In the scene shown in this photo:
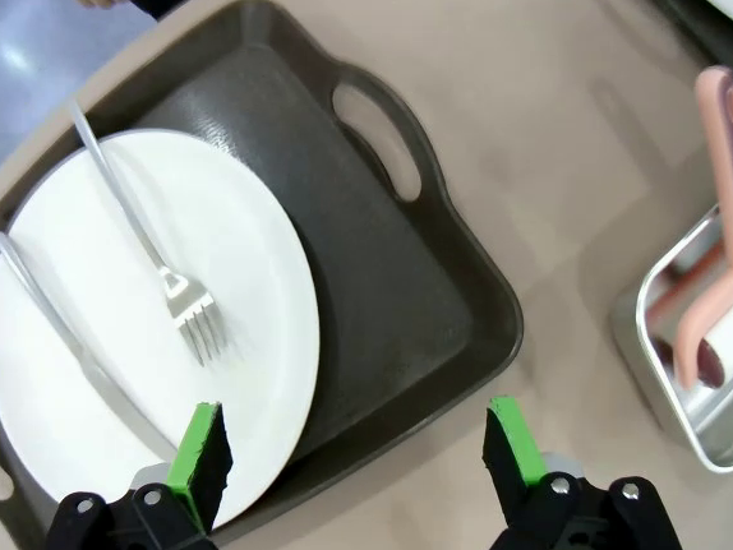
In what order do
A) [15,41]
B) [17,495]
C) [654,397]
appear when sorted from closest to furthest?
[654,397]
[17,495]
[15,41]

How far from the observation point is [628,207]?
257 mm

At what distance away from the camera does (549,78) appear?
27.2 cm

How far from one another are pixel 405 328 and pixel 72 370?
0.701 ft

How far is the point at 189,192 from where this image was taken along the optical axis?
0.254 m

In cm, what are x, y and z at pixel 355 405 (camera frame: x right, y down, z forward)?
(-0.6, 7.2, 25.0)

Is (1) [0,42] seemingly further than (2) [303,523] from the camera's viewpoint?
Yes

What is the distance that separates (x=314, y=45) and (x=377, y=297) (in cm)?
15.8

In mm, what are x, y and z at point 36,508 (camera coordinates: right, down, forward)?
(-249, 177, 255)

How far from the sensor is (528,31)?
278 mm

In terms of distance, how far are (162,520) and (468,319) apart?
0.198m

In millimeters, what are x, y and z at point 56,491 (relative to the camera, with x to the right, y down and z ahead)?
(-205, 144, 236)

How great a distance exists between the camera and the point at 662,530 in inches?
2.91

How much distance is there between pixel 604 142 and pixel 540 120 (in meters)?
0.045

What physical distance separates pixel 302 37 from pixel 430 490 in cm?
28.2

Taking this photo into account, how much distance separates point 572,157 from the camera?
0.866 feet

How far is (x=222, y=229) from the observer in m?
0.252

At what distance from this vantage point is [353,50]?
0.286 metres

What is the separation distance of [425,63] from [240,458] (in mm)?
266

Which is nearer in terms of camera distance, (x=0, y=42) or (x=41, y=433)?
(x=41, y=433)

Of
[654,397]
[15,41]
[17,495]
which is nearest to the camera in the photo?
[654,397]

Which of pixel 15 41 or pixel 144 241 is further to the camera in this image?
pixel 15 41

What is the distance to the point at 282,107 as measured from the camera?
0.277 meters
